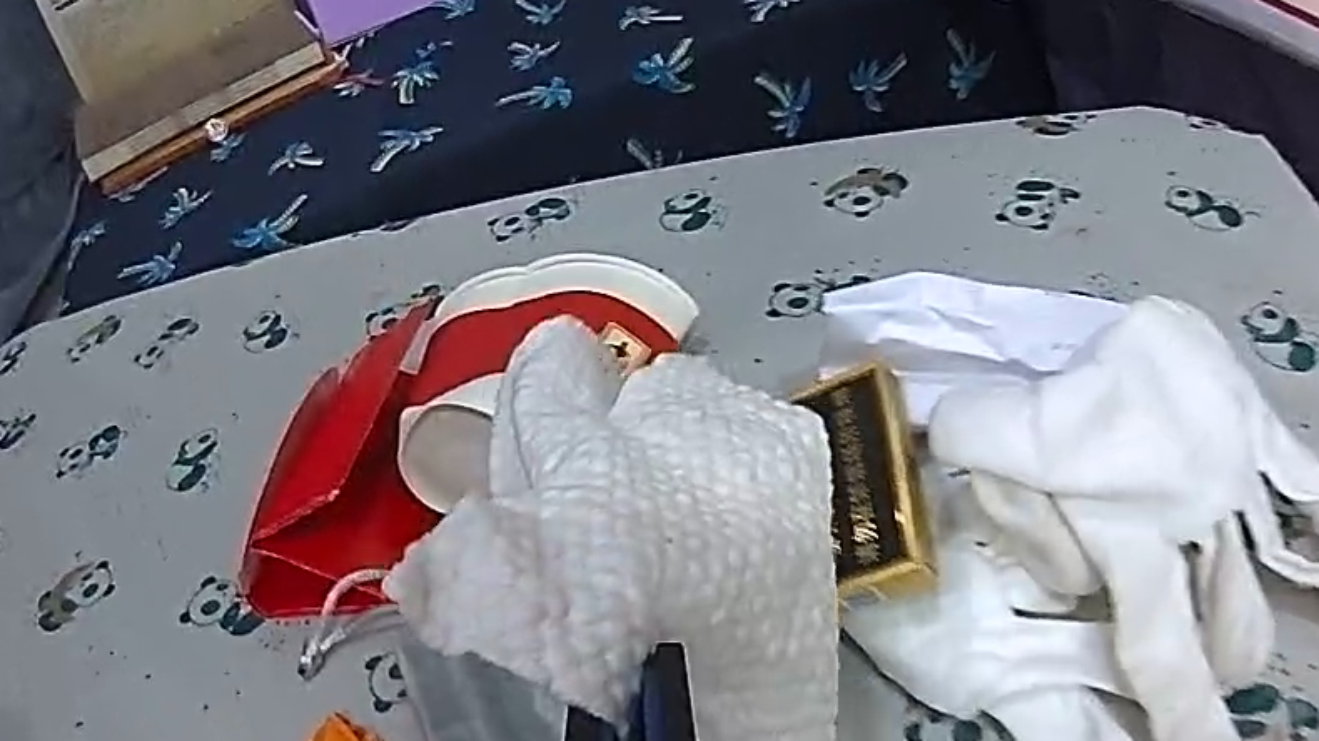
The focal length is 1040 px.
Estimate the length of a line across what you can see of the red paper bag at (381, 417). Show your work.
Real size ~ 10.3 cm
Edge pixels: (307, 615), (425, 303)
Size in the image = sqrt((425 - 307)**2 + (615 - 303)**2) = 334 px
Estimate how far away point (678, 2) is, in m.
0.69
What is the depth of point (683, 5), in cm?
69.0
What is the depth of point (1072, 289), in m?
0.32
